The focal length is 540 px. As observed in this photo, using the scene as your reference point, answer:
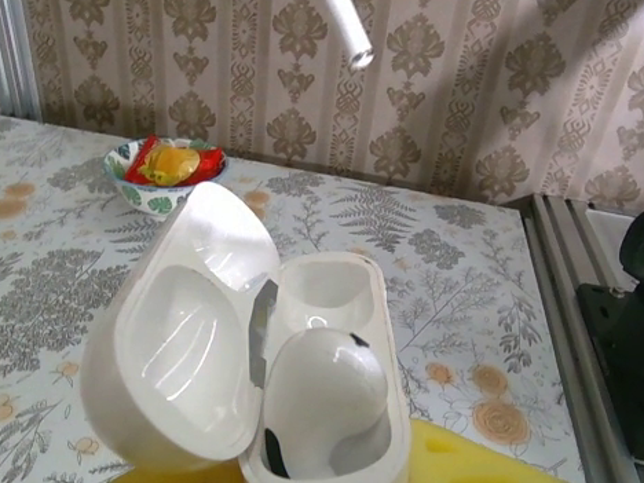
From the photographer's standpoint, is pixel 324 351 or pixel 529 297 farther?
pixel 529 297

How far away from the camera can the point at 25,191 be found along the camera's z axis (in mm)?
566

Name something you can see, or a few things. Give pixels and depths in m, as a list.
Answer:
- counter [19, 282]: 0.441 m

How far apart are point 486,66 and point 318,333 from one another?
2.096 ft

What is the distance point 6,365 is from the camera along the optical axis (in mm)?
365

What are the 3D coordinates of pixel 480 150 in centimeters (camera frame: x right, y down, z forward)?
(20.3, -11.6, 68.6)

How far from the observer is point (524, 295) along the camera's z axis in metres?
0.504

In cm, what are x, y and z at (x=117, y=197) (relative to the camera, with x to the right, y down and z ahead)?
(-22.0, -4.7, 57.9)

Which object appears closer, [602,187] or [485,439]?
[485,439]

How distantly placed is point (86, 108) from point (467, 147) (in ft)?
1.753

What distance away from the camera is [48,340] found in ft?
1.278

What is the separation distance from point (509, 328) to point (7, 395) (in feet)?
1.263

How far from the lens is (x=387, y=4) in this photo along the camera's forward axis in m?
0.622

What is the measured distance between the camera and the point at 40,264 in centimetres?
46.5

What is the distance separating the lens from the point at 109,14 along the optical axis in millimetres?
693

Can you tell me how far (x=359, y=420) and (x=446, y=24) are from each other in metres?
0.636

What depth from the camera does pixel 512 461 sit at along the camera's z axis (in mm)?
72

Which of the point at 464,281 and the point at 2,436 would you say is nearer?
the point at 2,436
